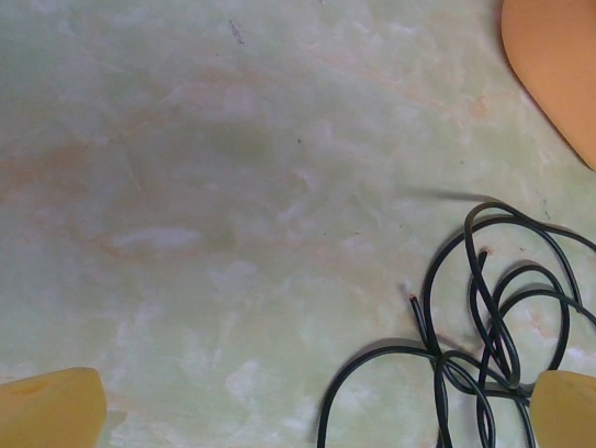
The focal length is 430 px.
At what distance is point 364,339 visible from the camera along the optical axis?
18.6 centimetres

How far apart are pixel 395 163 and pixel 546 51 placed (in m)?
0.097

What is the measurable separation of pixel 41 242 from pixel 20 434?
3.48 inches

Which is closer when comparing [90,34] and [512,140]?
[90,34]

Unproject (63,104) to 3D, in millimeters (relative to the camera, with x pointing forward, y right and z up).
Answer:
(149, -80, 40)

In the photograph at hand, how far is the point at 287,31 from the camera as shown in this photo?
18.5cm

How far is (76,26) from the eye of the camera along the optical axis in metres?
0.153

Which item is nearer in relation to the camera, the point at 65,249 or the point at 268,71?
the point at 65,249

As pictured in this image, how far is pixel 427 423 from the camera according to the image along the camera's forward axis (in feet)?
0.637

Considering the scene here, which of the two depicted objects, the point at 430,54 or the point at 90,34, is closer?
the point at 90,34

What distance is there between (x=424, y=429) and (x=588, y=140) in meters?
0.179

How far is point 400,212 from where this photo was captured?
0.654ft

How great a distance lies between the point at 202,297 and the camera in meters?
0.161

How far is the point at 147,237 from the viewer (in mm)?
155

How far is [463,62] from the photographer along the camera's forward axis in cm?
22.4

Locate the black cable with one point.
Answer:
[487,340]

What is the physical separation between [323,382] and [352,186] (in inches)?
3.33

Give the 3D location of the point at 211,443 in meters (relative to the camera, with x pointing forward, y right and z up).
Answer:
(0.157, -0.032, -0.080)
